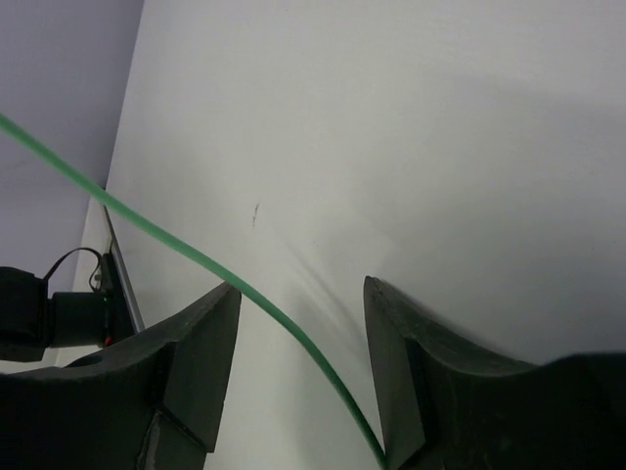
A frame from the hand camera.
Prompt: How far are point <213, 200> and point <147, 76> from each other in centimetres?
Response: It comes to 27.6 centimetres.

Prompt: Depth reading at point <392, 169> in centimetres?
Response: Roughly 14.7 centimetres from the viewpoint.

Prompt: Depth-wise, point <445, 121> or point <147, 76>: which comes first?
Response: That would be point <445, 121>.

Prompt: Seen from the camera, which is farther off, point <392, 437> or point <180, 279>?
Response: Point <180, 279>, I'd say.

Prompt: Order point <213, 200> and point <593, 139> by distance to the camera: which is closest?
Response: Looks like point <593, 139>.

